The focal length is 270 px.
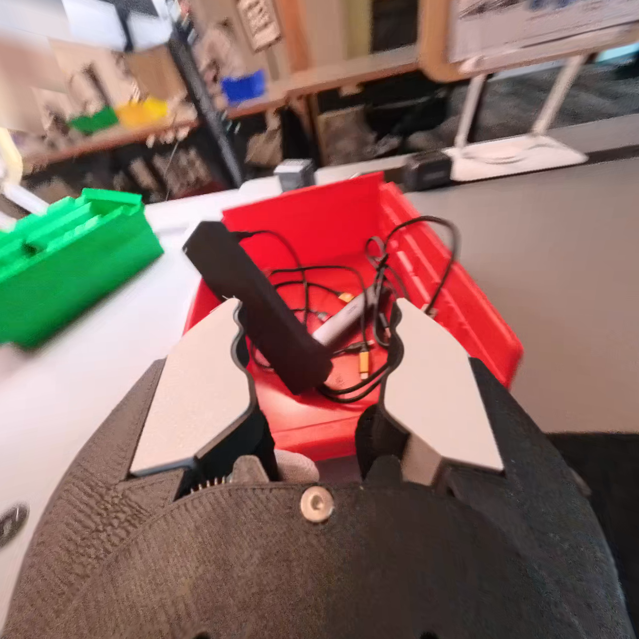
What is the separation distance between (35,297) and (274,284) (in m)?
0.342

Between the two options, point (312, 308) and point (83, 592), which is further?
point (312, 308)

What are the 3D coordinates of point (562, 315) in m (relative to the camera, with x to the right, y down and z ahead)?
(0.251, -0.004, 0.276)

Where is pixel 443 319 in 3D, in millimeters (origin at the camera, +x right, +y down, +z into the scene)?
(106, 0, 228)

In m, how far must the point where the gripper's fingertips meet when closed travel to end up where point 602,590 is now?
0.123

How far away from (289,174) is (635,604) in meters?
0.631

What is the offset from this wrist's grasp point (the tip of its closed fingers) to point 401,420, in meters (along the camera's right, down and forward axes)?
(0.022, 0.036, -0.075)

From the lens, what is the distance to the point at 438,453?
6.1 centimetres

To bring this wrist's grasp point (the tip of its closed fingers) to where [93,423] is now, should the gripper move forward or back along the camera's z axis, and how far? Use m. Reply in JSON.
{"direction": "forward", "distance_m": 0.147}

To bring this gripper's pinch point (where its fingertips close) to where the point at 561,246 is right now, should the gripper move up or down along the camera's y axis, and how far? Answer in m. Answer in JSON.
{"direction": "up", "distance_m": 0.084}

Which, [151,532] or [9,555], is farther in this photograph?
[9,555]

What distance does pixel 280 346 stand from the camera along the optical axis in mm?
240

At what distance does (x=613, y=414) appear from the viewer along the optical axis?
211 mm

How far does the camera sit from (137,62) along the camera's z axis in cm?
136.4

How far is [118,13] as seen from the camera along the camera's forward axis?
14.50 inches

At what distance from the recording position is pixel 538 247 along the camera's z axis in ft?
1.143

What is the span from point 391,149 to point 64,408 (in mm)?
2444

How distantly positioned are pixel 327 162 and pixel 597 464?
9.767 ft

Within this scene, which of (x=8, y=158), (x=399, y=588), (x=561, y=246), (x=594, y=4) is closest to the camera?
(x=399, y=588)

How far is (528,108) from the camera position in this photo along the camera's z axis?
8.837ft

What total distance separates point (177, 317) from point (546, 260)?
49.3 centimetres

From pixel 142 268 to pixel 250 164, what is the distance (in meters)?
2.152

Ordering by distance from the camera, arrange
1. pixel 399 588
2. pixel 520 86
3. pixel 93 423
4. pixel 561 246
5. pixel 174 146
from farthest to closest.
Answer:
pixel 520 86 → pixel 174 146 → pixel 561 246 → pixel 93 423 → pixel 399 588

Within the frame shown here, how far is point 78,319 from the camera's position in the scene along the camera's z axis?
427 millimetres

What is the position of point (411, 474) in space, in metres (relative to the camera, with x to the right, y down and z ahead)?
(0.024, 0.040, 0.069)

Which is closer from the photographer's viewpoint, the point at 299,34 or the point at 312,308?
the point at 312,308

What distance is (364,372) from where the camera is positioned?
263 mm
